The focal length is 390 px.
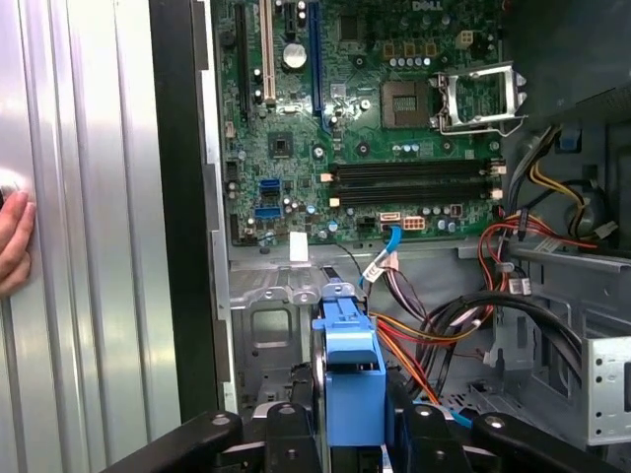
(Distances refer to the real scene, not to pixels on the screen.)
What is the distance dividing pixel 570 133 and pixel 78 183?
456 millimetres

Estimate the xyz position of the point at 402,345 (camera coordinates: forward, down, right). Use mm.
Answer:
(318, 85, 71)

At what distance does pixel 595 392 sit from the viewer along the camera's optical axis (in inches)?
8.45

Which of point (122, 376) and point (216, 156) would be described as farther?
point (122, 376)

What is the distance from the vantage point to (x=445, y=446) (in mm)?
90

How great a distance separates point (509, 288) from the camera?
33.3 centimetres

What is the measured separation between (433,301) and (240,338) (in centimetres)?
18.4

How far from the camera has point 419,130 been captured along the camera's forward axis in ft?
1.13

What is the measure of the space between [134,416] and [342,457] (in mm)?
302

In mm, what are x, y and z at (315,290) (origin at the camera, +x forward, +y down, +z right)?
(209, 26, 0)

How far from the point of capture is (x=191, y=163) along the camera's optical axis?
181mm

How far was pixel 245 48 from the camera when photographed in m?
0.33

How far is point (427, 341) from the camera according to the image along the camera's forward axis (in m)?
0.30

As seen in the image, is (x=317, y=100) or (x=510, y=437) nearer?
(x=510, y=437)

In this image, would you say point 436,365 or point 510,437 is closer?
point 510,437

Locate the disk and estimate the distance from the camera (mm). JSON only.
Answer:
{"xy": [346, 365], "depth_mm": 141}

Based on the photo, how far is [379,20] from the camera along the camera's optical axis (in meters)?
0.34

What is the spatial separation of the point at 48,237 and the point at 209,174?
250 millimetres
